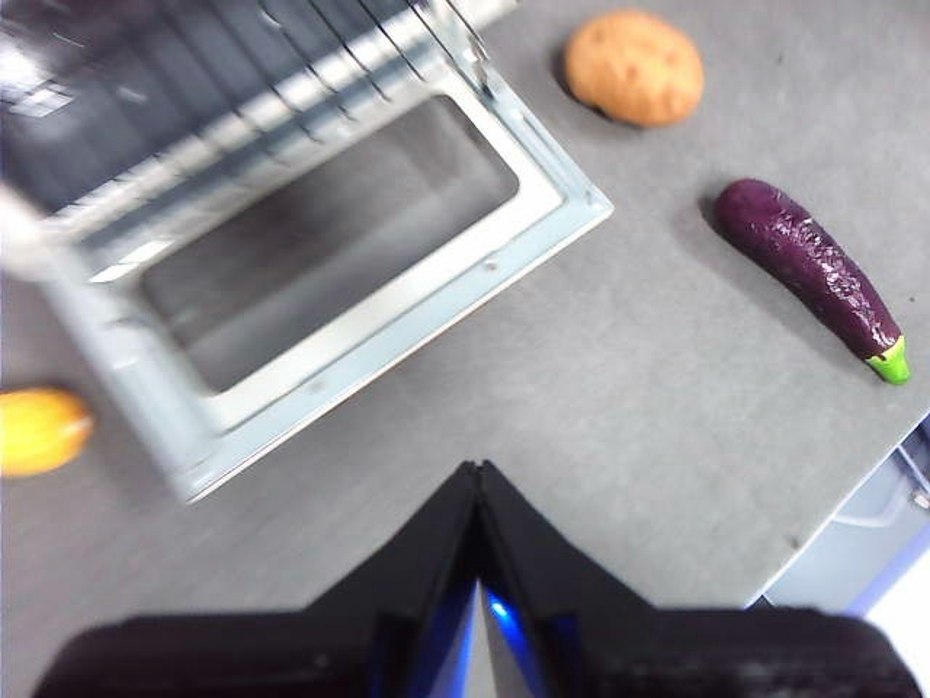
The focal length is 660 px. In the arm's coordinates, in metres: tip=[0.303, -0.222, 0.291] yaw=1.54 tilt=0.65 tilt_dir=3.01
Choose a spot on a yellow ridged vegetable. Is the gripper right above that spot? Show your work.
Yellow ridged vegetable: pixel (47, 425)
Spot straight below the gripper: (445, 534)
Gap right in the picture ≈ -0.216 m
Gap up in the picture ≈ 0.058 m
Picture right, in the arm's axes = (cos(yaw), sin(yaw)) = (cos(1.54), sin(1.54)) = (0.031, 1.000)
Picture up, in the arm's axes = (-sin(yaw), cos(yaw)) = (-1.000, 0.031)
Move = gap right × picture right + gap up × picture up = -0.216 × (0.031, 1.000) + 0.058 × (-1.000, 0.031) = (-0.065, -0.214) m
New position = tip + move = (0.303, -0.222) + (-0.065, -0.214) = (0.238, -0.436) m
Length of the move = √((-0.065)² + (-0.214)²) = 0.224 m
Lined up (within 0.02 m)? 0.224 ≥ 0.02, so no
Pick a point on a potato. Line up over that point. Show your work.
Potato: pixel (634, 66)
Spot straight below the gripper: (445, 534)
Gap right in the picture ≈ 0.117 m
Gap up in the picture ≈ 0.284 m
Picture right, in the arm's axes = (cos(yaw), sin(yaw)) = (cos(1.54), sin(1.54)) = (0.031, 1.000)
Picture up, in the arm's axes = (-sin(yaw), cos(yaw)) = (-1.000, 0.031)
Move = gap right × picture right + gap up × picture up = 0.117 × (0.031, 1.000) + 0.284 × (-1.000, 0.031) = (-0.280, 0.126) m
New position = tip + move = (0.303, -0.222) + (-0.280, 0.126) = (0.023, -0.096) m
Length of the move = √((-0.280)² + 0.126²) = 0.307 m
Already lined up (within 0.02 m)? 0.307 ≥ 0.02, so no
